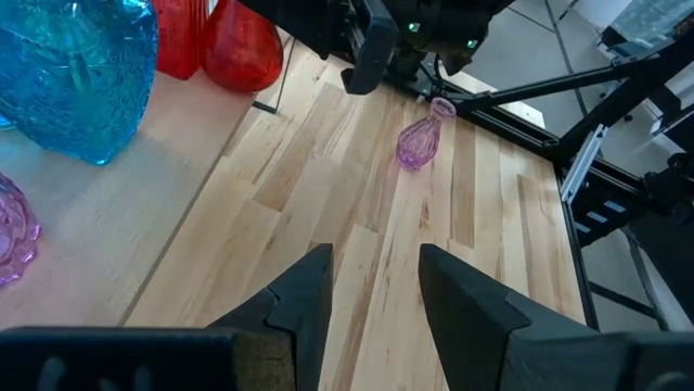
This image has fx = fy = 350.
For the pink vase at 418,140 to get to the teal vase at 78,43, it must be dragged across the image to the left.
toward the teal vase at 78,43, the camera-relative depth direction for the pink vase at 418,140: closer
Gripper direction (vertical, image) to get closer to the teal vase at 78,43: up.
